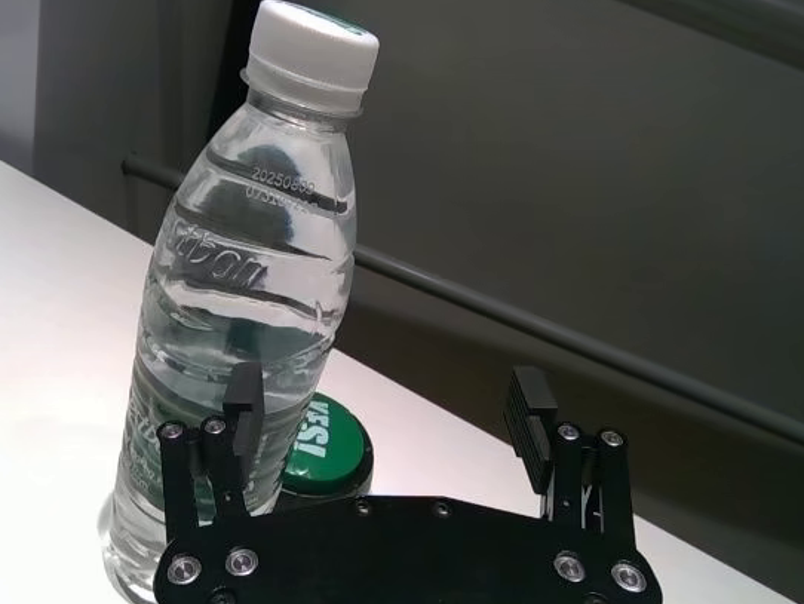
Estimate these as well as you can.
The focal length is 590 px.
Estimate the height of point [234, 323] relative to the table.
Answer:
15.1 cm.
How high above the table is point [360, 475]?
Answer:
3.0 cm.
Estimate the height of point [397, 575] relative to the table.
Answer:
16.1 cm.
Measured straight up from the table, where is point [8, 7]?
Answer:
11.8 cm.
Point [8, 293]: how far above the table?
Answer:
0.0 cm.
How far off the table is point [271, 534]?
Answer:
15.4 cm.
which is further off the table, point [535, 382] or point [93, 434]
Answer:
Point [535, 382].
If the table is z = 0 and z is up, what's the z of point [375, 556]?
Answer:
16.0 cm.
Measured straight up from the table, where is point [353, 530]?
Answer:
15.9 cm.
